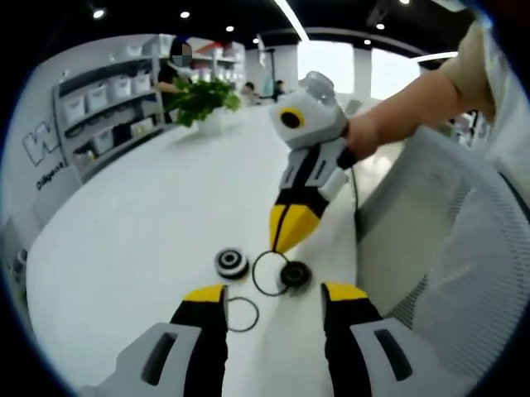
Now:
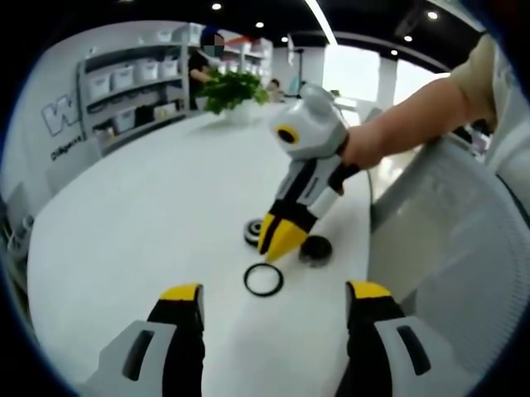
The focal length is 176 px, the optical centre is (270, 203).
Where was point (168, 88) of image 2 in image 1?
[144, 102]
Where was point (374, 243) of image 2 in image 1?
[364, 251]
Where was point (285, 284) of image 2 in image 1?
[261, 318]
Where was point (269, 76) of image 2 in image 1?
[243, 79]
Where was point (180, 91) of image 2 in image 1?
[155, 105]
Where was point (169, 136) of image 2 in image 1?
[144, 155]
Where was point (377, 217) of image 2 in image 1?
[363, 225]
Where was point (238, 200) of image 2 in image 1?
[210, 224]
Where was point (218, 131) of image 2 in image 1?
[191, 145]
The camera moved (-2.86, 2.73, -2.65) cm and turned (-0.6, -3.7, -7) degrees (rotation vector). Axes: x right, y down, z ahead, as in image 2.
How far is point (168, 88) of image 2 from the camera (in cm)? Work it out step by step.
Same point in image 1: (144, 102)
Lens distortion: too large to triangulate
Depth ≈ 197.6 cm
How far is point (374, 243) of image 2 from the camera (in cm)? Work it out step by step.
Same point in image 1: (364, 251)
Lens distortion: too large to triangulate
Depth ≈ 29.4 cm
